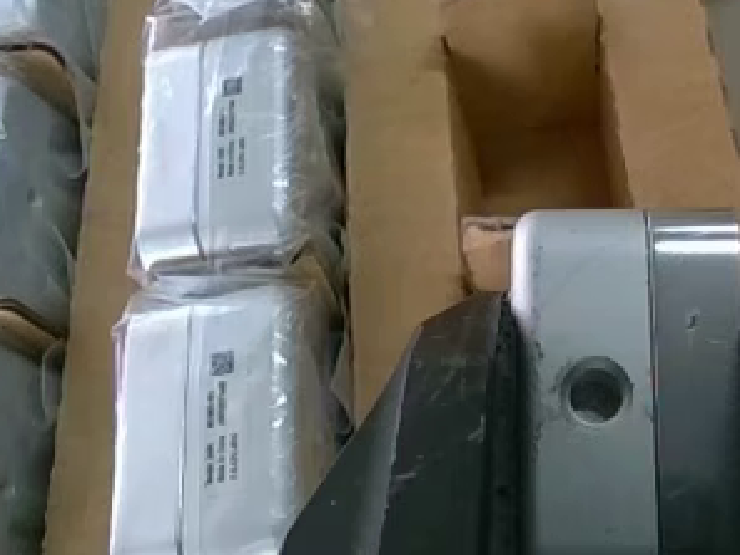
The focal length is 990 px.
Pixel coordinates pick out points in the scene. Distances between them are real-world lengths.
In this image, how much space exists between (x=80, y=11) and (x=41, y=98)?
0.021m

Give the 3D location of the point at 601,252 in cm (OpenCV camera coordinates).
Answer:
(2.2, -0.2, 9.3)

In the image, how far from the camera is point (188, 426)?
12.8 cm

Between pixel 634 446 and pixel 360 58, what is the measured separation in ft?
0.300

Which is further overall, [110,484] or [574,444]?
[110,484]

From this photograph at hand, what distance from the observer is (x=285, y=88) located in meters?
0.147

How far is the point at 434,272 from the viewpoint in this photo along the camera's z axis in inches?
5.47

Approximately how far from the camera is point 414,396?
78mm

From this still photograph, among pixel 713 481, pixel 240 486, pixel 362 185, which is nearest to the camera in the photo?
pixel 713 481

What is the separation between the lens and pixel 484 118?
6.85 inches

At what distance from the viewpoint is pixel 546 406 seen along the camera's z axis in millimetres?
89

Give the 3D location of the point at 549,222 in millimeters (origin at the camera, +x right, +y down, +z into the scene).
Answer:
(18, -5, 97)

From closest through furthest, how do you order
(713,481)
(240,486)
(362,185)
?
(713,481), (240,486), (362,185)

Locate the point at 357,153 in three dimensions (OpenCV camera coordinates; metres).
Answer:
(-0.001, -0.019, 0.150)

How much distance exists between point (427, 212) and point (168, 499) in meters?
0.052

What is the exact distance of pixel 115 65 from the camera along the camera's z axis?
0.583 ft

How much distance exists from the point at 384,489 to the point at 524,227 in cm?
3.9

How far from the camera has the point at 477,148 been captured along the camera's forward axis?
0.582ft

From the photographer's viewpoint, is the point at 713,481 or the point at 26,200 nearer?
the point at 713,481

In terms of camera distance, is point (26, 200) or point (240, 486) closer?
point (240, 486)

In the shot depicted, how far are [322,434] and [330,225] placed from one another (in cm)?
3.1

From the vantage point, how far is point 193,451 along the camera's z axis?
5.00 inches

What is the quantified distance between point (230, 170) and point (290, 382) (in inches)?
1.28
